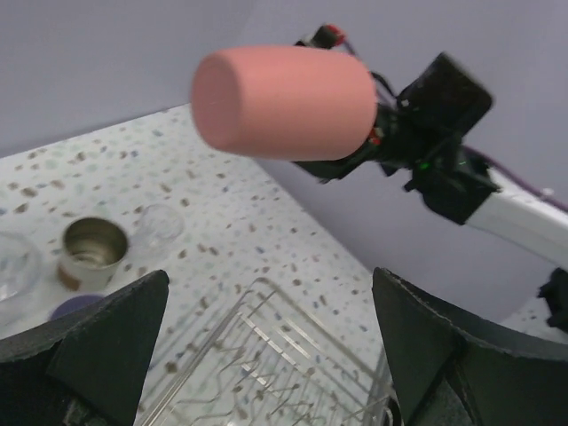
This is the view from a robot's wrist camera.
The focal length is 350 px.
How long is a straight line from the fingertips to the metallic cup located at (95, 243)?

41.2 cm

